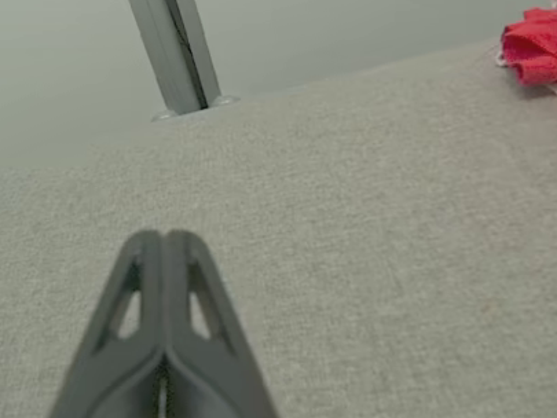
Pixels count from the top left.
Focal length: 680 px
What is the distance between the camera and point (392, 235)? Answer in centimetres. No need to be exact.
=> About 28 centimetres from the camera.
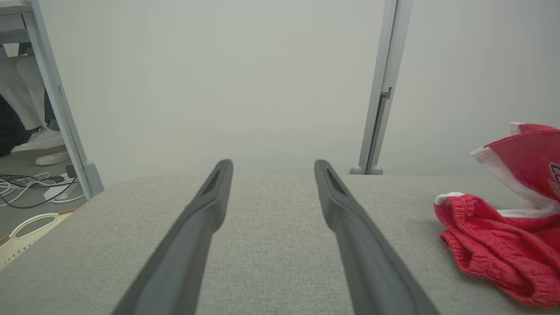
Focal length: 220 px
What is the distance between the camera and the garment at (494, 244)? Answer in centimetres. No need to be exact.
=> About 21 centimetres from the camera.
